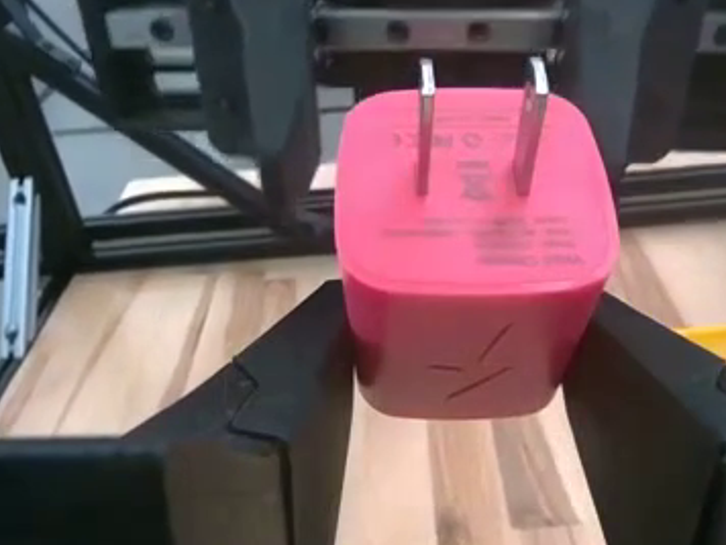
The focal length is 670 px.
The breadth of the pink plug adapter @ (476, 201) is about 3.3 cm.
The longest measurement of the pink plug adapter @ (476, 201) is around 5.0 cm.
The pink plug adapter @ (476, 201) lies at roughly 8.1 cm from the camera.
